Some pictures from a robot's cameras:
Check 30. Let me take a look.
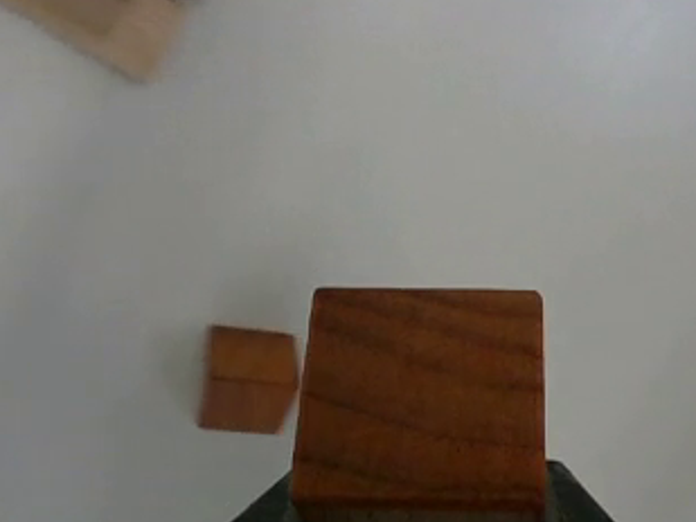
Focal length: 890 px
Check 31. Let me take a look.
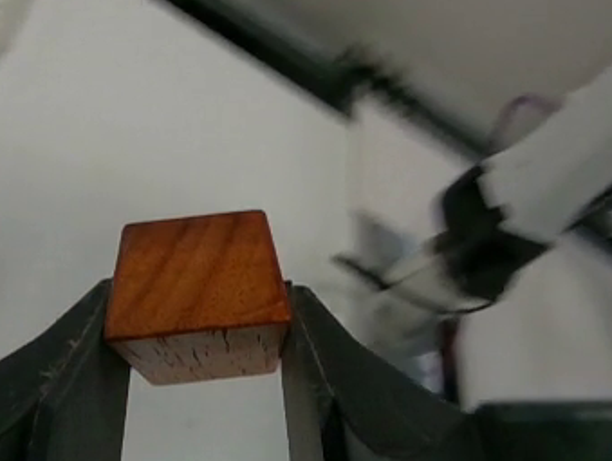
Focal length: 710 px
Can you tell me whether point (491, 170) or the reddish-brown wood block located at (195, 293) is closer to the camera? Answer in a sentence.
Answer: Out of point (491, 170) and the reddish-brown wood block located at (195, 293), closest to the camera is the reddish-brown wood block located at (195, 293).
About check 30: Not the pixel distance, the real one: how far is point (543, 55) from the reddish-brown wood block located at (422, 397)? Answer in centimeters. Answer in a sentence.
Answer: Point (543, 55) and the reddish-brown wood block located at (422, 397) are 21.6 centimetres apart.
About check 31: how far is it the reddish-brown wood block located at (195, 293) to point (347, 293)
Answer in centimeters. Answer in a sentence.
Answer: The distance of the reddish-brown wood block located at (195, 293) from point (347, 293) is about 52.9 centimetres.
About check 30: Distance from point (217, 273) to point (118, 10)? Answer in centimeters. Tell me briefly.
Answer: distance from point (118, 10) to point (217, 273) is roughly 8.8 centimetres
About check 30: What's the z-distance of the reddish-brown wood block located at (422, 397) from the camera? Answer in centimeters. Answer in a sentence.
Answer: In camera coordinates, the reddish-brown wood block located at (422, 397) has a depth of 10.6 centimetres.
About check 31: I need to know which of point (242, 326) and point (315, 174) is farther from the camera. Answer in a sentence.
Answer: Comparing point (242, 326) with point (315, 174), the object at greater depth is point (315, 174).
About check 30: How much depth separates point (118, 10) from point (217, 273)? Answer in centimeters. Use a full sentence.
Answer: The depth of point (217, 273) minus the depth of point (118, 10) comes out to 4.5 centimetres.
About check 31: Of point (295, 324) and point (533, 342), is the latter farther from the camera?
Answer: Yes.
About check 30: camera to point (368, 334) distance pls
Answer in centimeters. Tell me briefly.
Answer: Along the camera's viewing axis, point (368, 334) is 11.1 centimetres out.
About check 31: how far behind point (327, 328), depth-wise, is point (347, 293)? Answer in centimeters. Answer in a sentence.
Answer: The additional distance from the camera to point (347, 293), beyond point (327, 328), is 53.1 centimetres.
